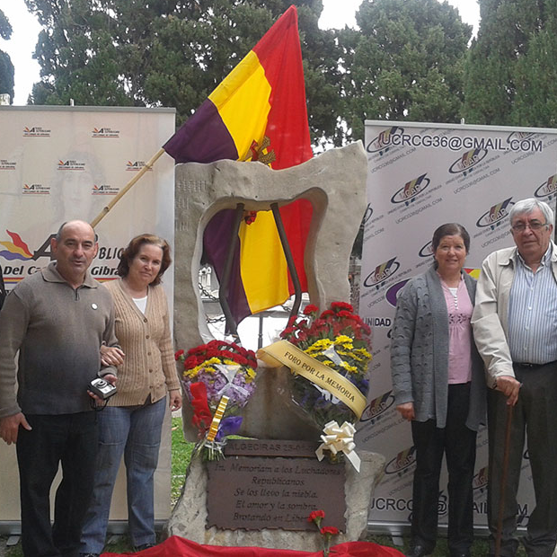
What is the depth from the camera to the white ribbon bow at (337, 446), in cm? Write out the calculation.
Opposite edges: (326, 423), (359, 472)
Real span across the view ≈ 29.4 cm
Span in pixels = √((359 − 326)² + (472 − 423)²) = 59 px
Focal length ≈ 680 px
Depth = focal length × real span ÷ span in pixels = 680 × 29.4 ÷ 59 = 338.8 cm
